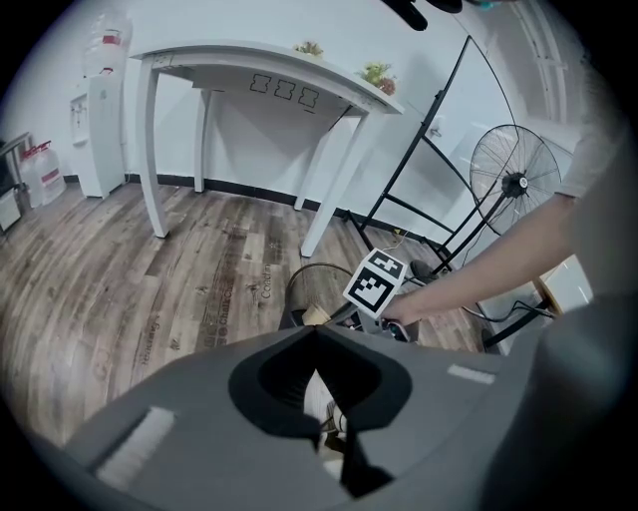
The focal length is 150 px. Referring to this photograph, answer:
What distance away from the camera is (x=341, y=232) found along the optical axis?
1146mm

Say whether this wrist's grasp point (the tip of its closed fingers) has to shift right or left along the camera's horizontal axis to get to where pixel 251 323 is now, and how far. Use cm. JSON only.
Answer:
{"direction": "left", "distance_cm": 22.9}

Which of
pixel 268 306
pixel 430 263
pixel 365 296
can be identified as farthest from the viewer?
pixel 430 263

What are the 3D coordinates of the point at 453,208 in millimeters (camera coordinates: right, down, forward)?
(1718, -548, 1455)

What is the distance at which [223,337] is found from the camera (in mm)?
400

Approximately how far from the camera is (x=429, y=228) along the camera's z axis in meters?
1.659

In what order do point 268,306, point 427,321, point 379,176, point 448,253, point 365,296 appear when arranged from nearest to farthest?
point 365,296, point 268,306, point 427,321, point 379,176, point 448,253

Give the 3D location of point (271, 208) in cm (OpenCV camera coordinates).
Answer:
(-31.9, -31.7, 104.2)

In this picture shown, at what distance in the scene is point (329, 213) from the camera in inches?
24.66

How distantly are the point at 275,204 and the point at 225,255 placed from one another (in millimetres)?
627

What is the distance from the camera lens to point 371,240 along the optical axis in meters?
1.268

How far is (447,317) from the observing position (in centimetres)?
88.9

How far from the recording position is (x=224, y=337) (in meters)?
0.401

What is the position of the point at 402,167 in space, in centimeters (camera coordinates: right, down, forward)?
(53.0, -52.0, 77.6)

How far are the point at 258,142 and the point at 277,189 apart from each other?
354 millimetres

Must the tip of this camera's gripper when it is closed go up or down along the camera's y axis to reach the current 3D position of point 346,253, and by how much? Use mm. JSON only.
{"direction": "up", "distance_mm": 46}

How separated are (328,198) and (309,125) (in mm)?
616

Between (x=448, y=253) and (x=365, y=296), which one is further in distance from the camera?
(x=448, y=253)

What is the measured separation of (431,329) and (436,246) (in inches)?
69.53

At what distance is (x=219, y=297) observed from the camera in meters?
0.487

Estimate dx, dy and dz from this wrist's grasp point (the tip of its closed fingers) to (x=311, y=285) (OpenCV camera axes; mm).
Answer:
(-28, 105, 573)

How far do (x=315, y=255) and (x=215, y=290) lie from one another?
0.531 meters

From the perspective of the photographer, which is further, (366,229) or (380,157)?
(366,229)

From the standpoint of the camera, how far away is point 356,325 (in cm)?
24.4

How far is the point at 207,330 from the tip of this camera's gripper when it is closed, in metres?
0.500

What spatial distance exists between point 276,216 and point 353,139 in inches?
27.21

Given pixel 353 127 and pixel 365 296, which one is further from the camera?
pixel 353 127
